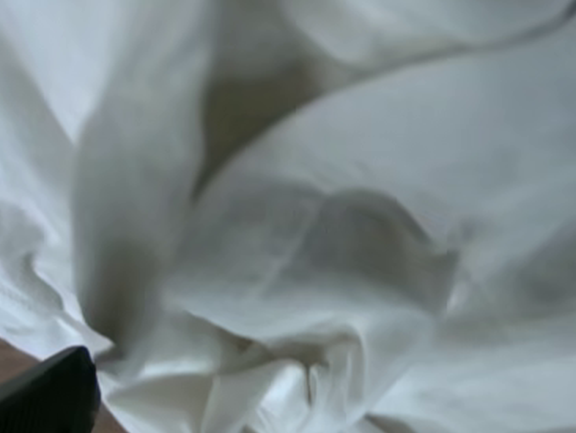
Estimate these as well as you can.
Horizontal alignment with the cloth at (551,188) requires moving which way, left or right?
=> Right
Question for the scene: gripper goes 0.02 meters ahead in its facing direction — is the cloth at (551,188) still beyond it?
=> Yes
